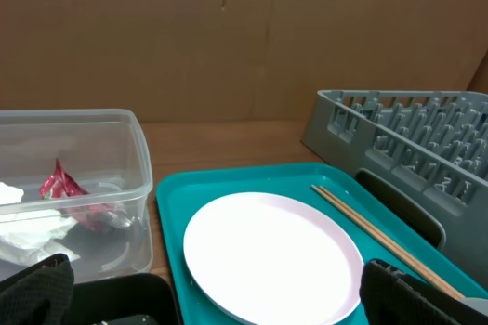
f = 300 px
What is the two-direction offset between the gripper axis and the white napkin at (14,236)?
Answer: 0.182 m left, 0.103 m down
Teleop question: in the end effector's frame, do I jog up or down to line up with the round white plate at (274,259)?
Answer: down
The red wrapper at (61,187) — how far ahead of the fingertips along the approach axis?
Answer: 0.230 m
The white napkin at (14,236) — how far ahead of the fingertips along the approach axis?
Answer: 0.141 m
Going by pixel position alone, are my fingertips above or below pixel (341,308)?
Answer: above
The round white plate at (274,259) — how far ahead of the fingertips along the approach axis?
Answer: 0.173 m
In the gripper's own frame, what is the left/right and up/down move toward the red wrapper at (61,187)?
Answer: 0.182 m left, 0.105 m down
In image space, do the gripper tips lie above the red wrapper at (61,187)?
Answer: no
